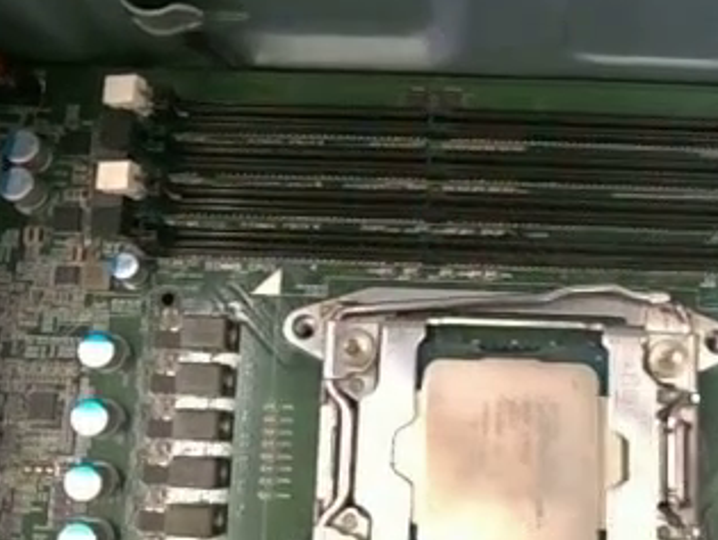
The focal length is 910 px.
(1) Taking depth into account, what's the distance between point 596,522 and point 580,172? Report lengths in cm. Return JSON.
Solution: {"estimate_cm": 7.9}
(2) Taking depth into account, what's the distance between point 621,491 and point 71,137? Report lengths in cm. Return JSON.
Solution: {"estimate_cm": 15.2}
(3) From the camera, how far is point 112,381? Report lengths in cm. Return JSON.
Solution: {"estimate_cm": 21.1}
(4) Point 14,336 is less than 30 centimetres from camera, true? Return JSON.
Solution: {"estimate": true}
